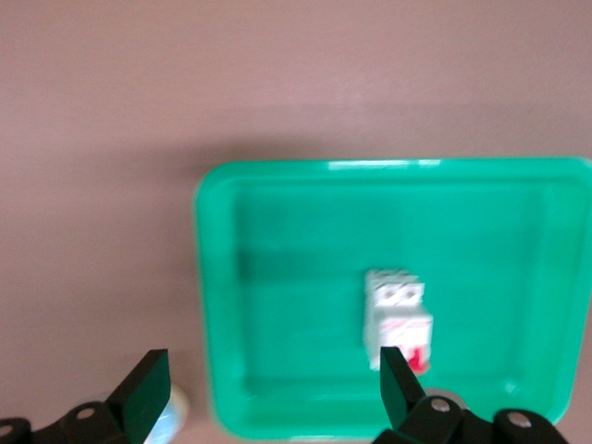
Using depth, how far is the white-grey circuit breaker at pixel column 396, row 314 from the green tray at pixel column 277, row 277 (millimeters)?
110 millimeters

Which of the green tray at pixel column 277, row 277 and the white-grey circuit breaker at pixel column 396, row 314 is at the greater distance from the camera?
the green tray

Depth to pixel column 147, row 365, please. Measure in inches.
5.2 inches

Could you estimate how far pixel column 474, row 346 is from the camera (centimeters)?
34.8 centimeters

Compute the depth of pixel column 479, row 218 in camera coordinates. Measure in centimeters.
31.6 centimeters

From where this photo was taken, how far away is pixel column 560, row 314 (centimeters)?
31.8 centimeters

